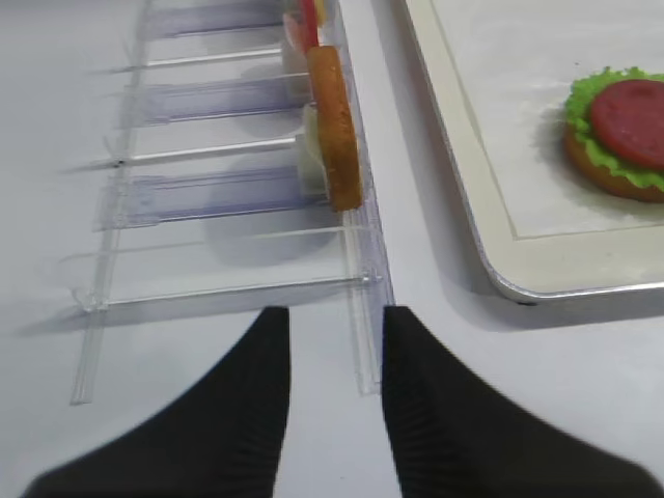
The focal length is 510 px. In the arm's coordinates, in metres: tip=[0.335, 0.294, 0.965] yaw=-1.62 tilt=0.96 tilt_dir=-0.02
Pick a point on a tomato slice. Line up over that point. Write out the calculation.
Tomato slice: at (630, 109)
Going straight down, the gripper lands at: (347, 459)
Offset right in the picture ~ 0.195 m
Offset up in the picture ~ 0.209 m
Picture right, in the arm's axes = (cos(yaw), sin(yaw)) = (cos(-1.62), sin(-1.62)) = (-0.049, -0.999)
Picture up, in the arm's axes = (-sin(yaw), cos(yaw)) = (0.999, -0.049)
Move = offset right * picture right + offset up * picture up = 0.195 * (-0.049, -0.999) + 0.209 * (0.999, -0.049) = (0.199, -0.205) m
New position = tip + move = (0.335, 0.294) + (0.199, -0.205) = (0.534, 0.089) m
Distance to move = sqrt(0.199**2 + (-0.205)**2) = 0.286 m
Already lined up (within 0.02 m)? 0.286 >= 0.02, so no
